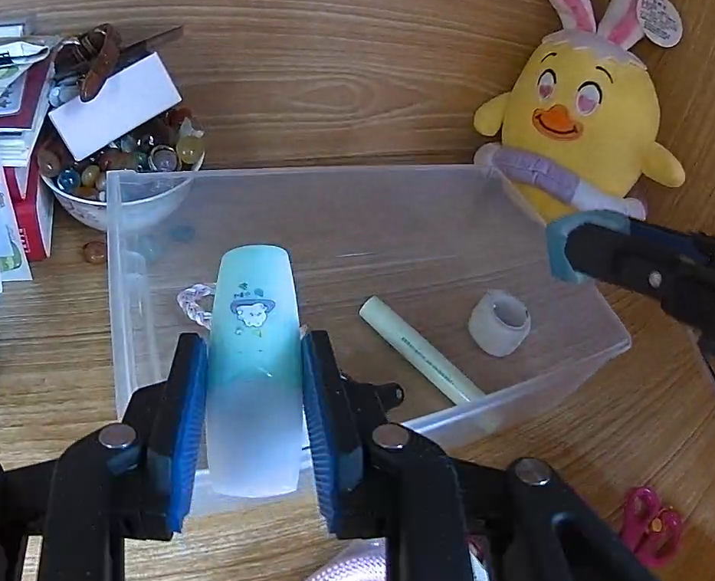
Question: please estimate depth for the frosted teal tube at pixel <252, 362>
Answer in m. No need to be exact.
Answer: 0.11 m

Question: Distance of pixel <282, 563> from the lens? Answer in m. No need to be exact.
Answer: 0.19 m

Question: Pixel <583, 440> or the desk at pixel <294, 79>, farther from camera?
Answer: the desk at pixel <294, 79>

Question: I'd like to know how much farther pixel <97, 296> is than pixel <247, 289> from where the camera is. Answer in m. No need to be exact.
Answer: 0.12 m

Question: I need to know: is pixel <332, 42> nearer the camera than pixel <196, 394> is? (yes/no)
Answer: no

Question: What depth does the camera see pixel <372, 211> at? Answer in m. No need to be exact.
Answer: 0.31 m

